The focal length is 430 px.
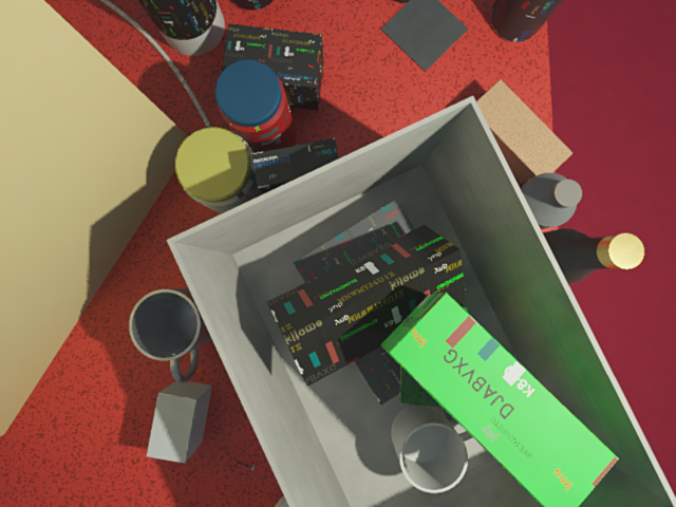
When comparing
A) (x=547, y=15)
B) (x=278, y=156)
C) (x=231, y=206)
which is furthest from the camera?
(x=547, y=15)

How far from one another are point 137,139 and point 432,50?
16.31 inches

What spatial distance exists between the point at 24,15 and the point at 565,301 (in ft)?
1.543

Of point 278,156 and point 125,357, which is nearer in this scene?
point 278,156

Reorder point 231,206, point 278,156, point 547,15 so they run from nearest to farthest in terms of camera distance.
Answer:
point 278,156, point 231,206, point 547,15

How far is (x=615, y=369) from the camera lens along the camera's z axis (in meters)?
1.501

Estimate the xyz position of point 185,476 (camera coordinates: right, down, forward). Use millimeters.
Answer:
(-206, 302, 577)

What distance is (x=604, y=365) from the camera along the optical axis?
370 mm

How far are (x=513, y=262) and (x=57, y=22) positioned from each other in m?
0.452

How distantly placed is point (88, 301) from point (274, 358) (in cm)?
27.2

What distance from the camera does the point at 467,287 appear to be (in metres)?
0.589

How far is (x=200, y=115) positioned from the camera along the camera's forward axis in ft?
1.976

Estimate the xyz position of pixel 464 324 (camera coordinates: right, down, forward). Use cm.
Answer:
(11.0, 6.2, 37.3)

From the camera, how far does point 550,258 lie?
14.74 inches

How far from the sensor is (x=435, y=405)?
0.477 meters

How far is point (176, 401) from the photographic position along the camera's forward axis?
516mm

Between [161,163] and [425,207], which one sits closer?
[161,163]

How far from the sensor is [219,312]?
0.408 metres

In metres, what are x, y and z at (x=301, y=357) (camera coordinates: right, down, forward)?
(-0.036, 0.101, 0.416)

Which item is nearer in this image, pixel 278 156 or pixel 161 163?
pixel 278 156

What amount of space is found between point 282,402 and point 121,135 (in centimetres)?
33.7

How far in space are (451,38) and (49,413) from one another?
0.763 meters

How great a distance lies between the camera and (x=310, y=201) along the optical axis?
478 mm
